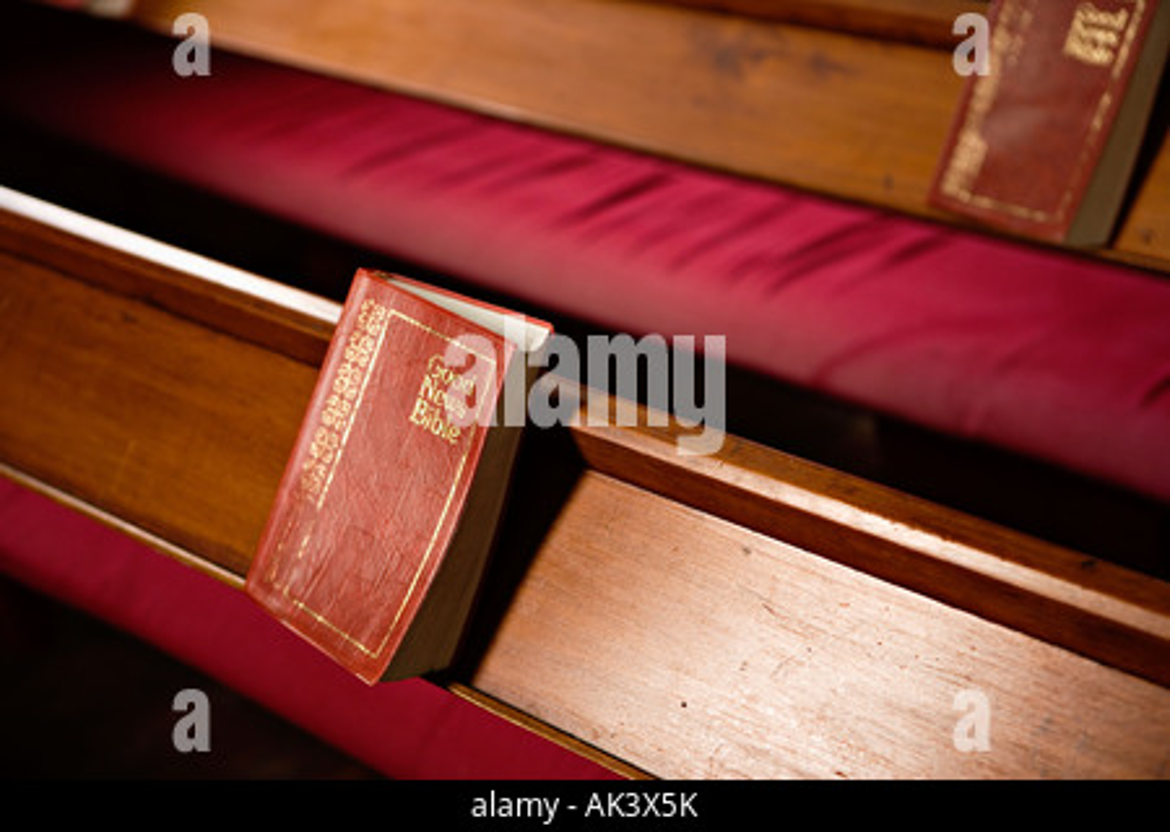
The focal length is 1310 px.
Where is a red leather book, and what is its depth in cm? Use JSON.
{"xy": [393, 479], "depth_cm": 58.9}
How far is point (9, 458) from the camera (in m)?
0.751
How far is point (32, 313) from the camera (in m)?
0.774
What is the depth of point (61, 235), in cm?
72.9
